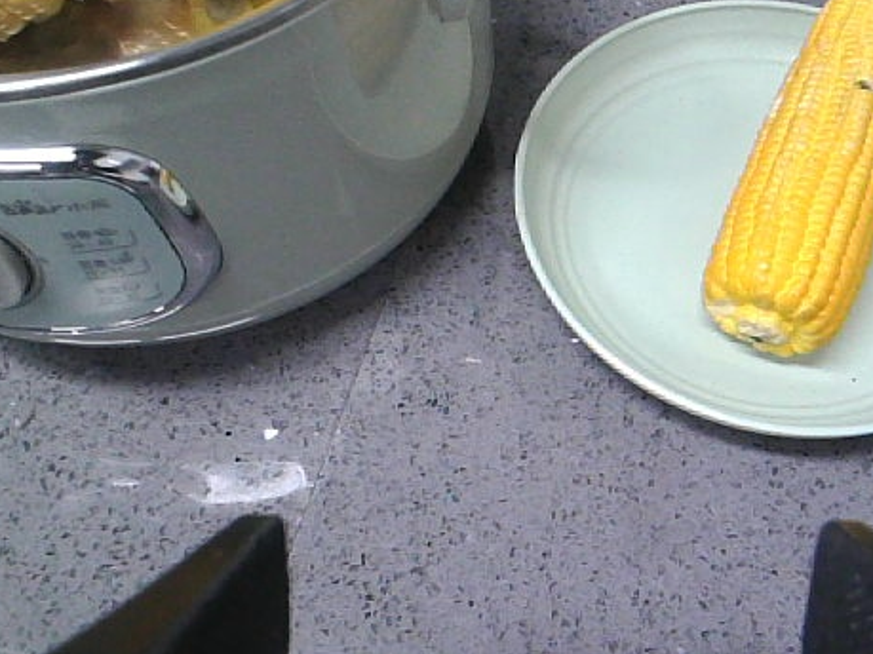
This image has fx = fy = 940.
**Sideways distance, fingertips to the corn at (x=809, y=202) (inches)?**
Roughly 3.4 inches right.

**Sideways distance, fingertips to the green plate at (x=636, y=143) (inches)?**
Roughly 1.3 inches right.

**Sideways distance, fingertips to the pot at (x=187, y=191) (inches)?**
Roughly 3.8 inches left.

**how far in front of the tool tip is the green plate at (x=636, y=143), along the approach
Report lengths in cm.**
Estimated 28.0 centimeters.

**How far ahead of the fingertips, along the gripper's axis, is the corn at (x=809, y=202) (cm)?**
Roughly 20.9 centimeters.

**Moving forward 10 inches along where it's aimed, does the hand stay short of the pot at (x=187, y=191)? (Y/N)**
N

